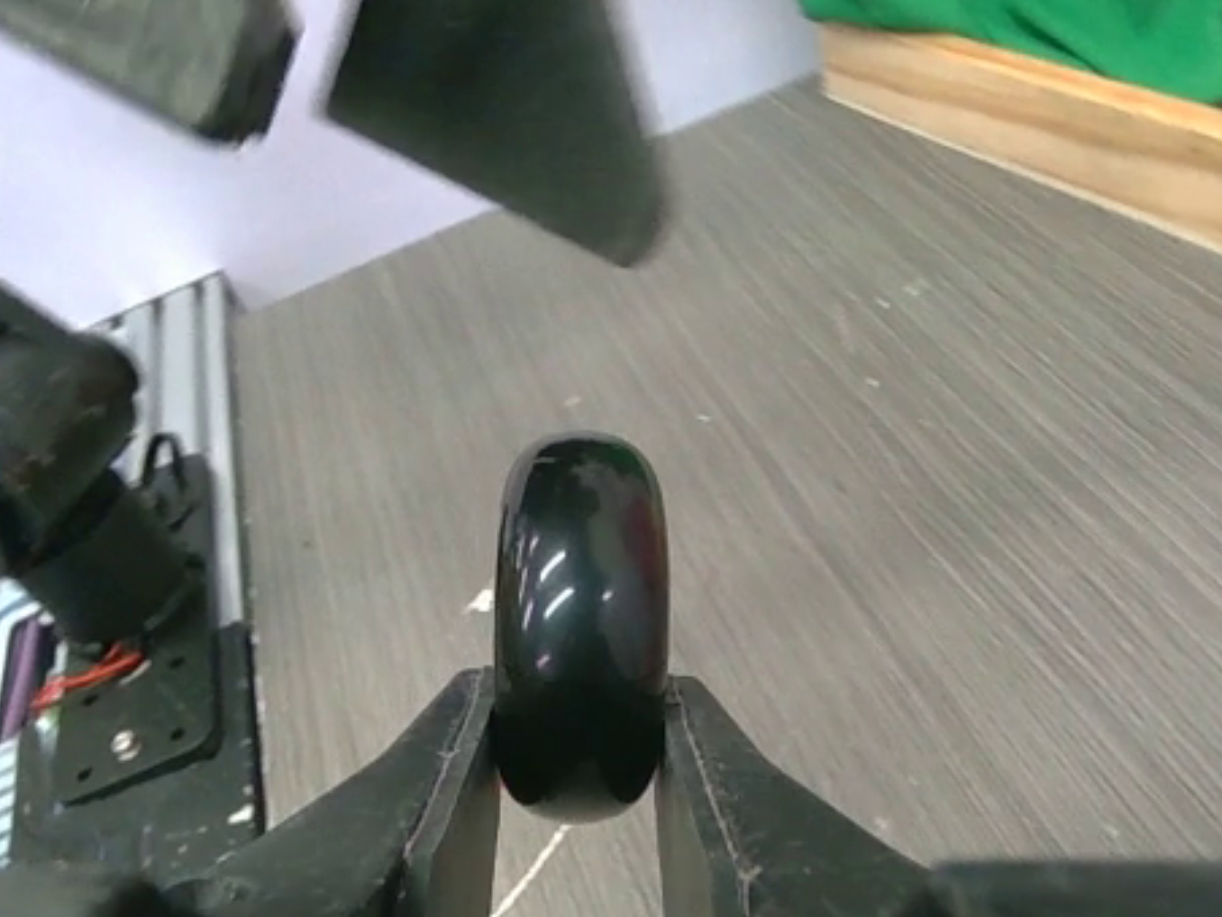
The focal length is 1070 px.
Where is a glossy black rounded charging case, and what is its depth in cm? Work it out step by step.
Location: (579, 585)
Edge pixels: (575, 821), (588, 434)
Size in the image = √((588 − 575)² + (821 − 434)²) = 387 px
Real size ≈ 4.7 cm
Depth = focal length × real size / size in the image = 1070 × 4.7 / 387 = 13.0 cm
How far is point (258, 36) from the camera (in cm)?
9.5
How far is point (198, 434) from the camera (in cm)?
57.1
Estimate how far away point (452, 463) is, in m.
0.495
